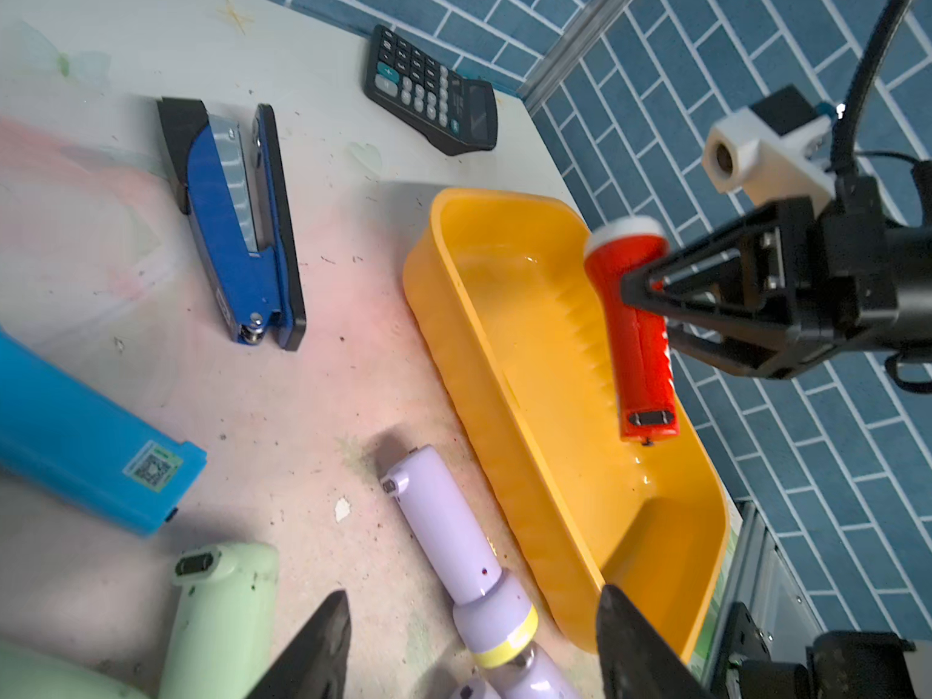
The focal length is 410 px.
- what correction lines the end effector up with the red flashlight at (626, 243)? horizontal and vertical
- 8.2 centimeters right / 4.2 centimeters up
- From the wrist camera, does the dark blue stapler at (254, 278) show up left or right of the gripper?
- left
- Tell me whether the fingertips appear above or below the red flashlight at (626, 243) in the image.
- below
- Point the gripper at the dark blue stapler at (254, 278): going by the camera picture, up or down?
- up
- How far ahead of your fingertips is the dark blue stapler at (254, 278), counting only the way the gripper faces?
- 15.6 centimeters
